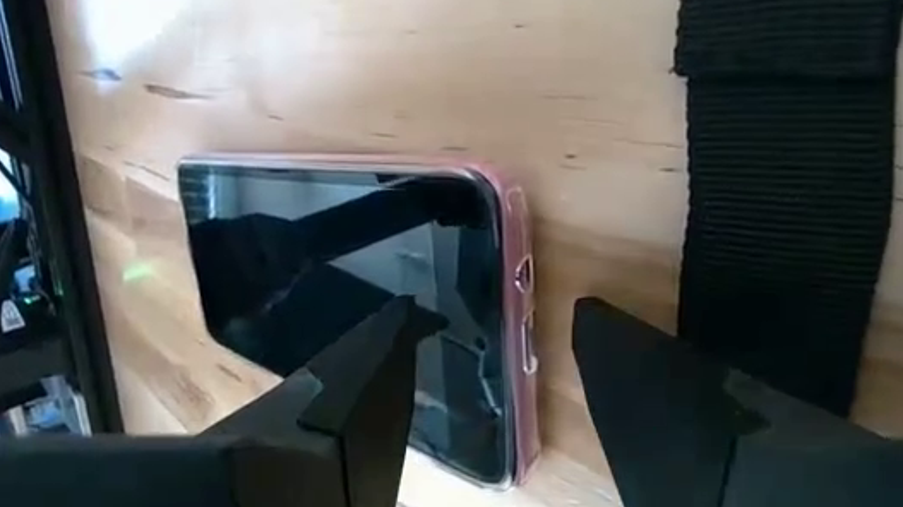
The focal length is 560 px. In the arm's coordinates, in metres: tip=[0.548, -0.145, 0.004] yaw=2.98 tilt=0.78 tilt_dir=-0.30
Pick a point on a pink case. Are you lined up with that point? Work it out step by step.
Pink case: at (343, 290)
Where the gripper would land if lowered vertically: (513, 317)
Offset right in the image ≈ -0.054 m
Offset up in the image ≈ -0.008 m (as if seen from straight overhead; perspective puts the point's pixel above the landing spot)
Image right, in the arm's axes = (cos(yaw), sin(yaw)) = (cos(2.98), sin(2.98)) = (-0.987, 0.161)
Image up, in the arm's axes = (-sin(yaw), cos(yaw)) = (-0.161, -0.987)
Move = offset right × image right + offset up × image up = -0.054 × (-0.987, 0.161) + (-0.008) × (-0.161, -0.987) = (0.055, -0.001) m
New position = tip + move = (0.548, -0.145) + (0.055, -0.001) = (0.603, -0.146) m
Distance to move = √(0.055² + (-0.001)²) = 0.055 m
Lined up (within 0.02 m)? 0.055 ≥ 0.02, so no
